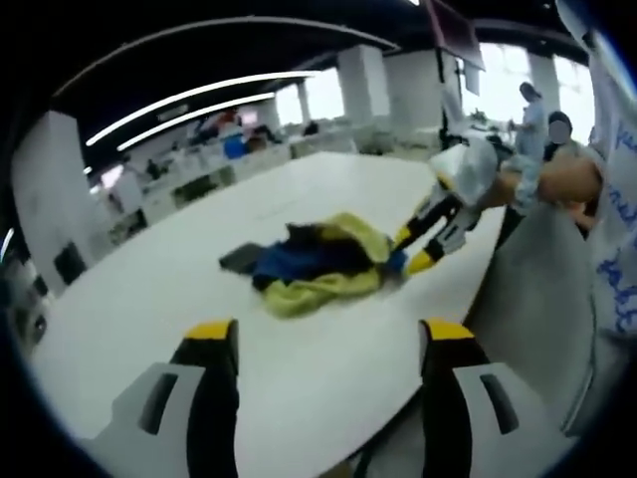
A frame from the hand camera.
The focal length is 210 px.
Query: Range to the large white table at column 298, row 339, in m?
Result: 0.27 metres, roughly.
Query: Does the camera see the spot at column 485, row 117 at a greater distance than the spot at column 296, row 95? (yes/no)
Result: no
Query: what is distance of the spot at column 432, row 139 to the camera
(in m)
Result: Close to 2.04 metres.
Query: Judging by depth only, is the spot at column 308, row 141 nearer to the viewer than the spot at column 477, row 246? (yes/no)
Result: no
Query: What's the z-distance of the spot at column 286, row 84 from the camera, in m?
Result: The spot at column 286, row 84 sits about 5.13 metres away.
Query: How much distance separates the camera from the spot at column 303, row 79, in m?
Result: The camera is 4.96 metres from the spot at column 303, row 79.
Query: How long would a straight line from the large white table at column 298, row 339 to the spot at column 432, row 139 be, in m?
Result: Best guess: 2.49 metres.
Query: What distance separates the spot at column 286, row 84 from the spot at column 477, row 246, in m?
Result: Around 6.75 metres, point to point.
